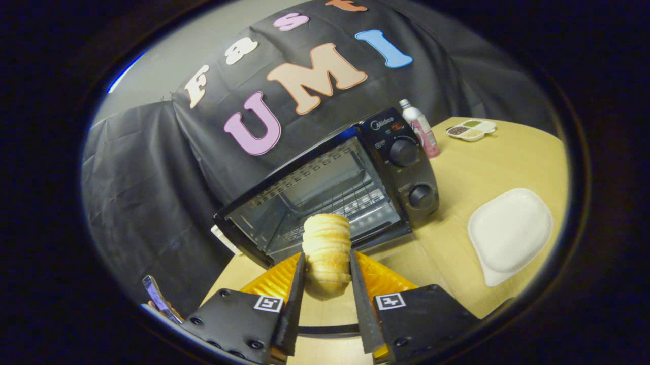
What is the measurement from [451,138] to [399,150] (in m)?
0.446

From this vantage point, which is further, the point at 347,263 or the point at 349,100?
the point at 349,100

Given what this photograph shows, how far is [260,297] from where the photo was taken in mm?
62

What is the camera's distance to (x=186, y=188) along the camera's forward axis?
0.675 m

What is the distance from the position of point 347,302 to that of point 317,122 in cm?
69.3

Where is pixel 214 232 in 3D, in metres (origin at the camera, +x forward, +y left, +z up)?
(0.478, 0.412, -0.179)

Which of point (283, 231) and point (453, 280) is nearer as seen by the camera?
point (453, 280)

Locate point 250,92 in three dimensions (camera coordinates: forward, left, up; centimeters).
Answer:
(59.4, 37.4, 52.7)

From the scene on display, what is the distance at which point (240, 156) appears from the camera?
2.471 ft

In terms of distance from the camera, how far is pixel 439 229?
20.7 cm

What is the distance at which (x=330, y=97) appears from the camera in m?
0.590

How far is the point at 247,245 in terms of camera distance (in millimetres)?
249

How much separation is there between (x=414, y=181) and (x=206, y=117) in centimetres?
103.5

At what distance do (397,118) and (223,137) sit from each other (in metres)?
0.864

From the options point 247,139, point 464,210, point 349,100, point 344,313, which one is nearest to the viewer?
point 344,313

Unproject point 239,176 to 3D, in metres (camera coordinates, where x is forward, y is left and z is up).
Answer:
(0.808, 0.481, 0.077)

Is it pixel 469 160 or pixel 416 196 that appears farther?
pixel 469 160

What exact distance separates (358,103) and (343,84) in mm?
116

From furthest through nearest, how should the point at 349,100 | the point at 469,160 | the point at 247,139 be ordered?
the point at 247,139 > the point at 349,100 > the point at 469,160

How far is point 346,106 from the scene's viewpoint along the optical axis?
0.603 meters

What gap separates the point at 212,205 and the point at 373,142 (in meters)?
0.967

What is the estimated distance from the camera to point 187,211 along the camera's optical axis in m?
0.637

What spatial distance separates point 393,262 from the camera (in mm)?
204
